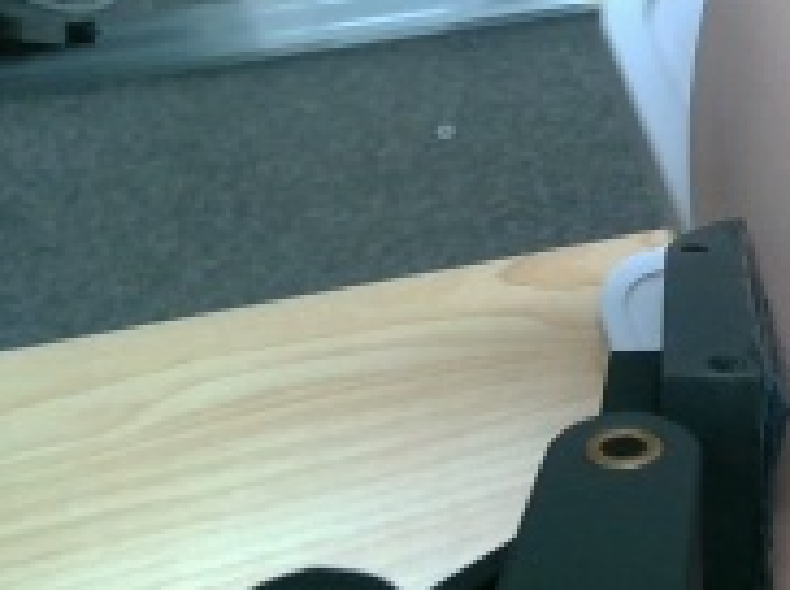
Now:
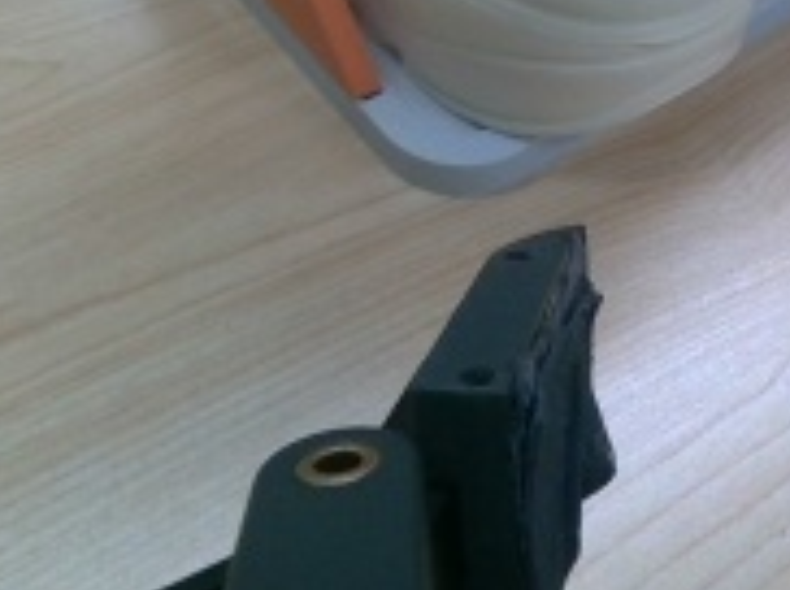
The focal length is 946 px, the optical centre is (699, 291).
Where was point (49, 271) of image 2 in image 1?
out of view
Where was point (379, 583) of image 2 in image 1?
on the gripper
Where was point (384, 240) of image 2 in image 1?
out of view
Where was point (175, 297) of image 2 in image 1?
out of view
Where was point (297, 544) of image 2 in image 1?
on the gripper
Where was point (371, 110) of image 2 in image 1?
out of view
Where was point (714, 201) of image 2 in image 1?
out of view
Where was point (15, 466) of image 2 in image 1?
out of view
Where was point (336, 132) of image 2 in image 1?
out of view
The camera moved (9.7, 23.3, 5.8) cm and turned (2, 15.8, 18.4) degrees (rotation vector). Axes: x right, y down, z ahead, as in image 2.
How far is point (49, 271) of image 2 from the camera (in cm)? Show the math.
Match in image 1: out of view, so can't triangulate
Depth ≈ 19.0 cm
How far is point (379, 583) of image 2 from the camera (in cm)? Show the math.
Match in image 1: it moves with the camera, so can't triangulate
Depth ≈ 6.0 cm
